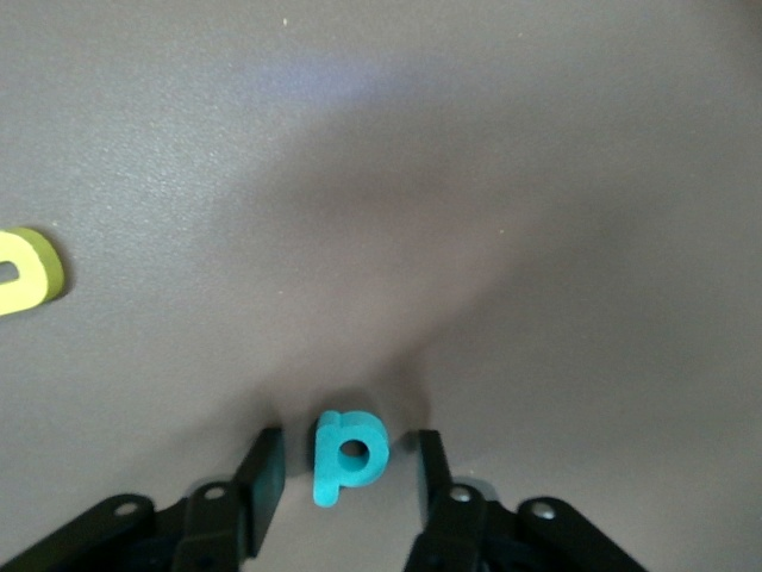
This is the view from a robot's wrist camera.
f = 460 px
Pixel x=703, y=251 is 0.0 cm above the table.
